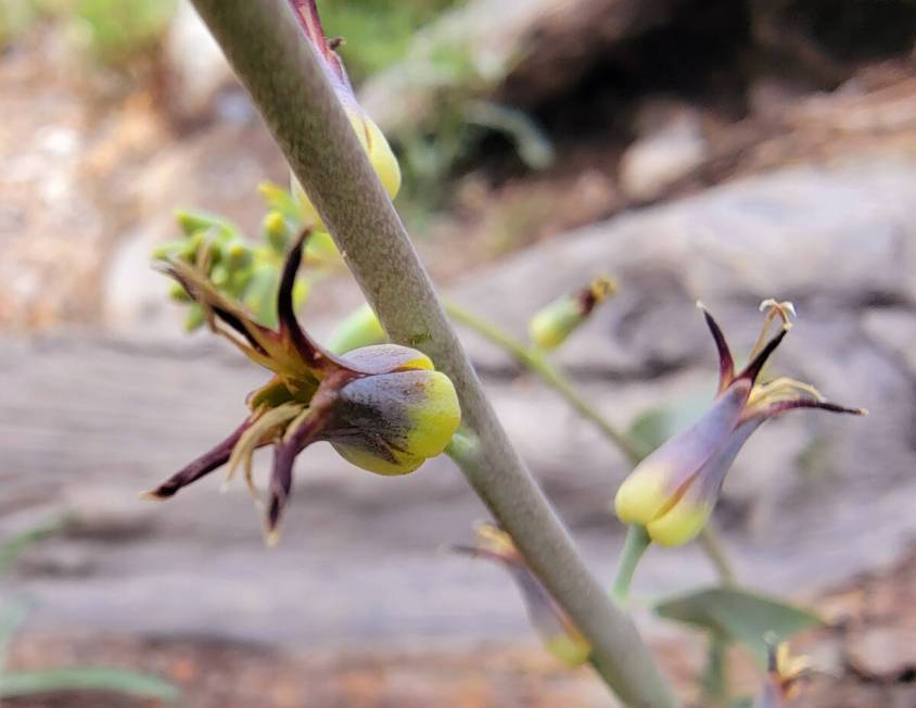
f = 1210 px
Q1. how big is the purple-tinged calyx at (714,437) lengthwise
A1. 0.8 inches

Q2. What's the distance to the yellow-green flower bud at (532,596) from the camera position?
Options: 6.7 inches | 2.2 inches | 3.9 inches | 1.3 inches
A2. 3.9 inches

Q3. Between the plant leaf at (739,616) and the mountain jewelflower at (318,394), how far is it?
Options: 1.1 inches | 2.3 inches
A3. 2.3 inches

